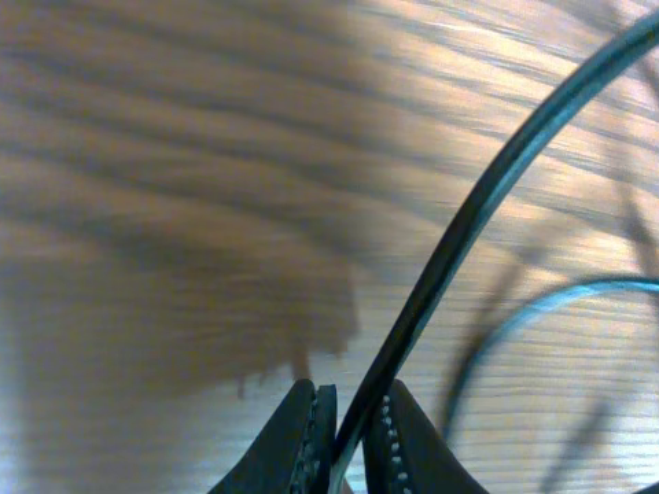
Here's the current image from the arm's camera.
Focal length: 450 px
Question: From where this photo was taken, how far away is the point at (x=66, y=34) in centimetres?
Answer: 9 cm

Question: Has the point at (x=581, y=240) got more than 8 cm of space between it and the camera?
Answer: yep

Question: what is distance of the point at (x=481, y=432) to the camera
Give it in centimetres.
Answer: 13 cm

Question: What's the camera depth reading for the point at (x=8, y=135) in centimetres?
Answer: 9 cm

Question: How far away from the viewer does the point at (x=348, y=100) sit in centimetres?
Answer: 11 cm

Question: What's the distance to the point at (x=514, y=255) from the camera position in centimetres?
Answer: 13 cm

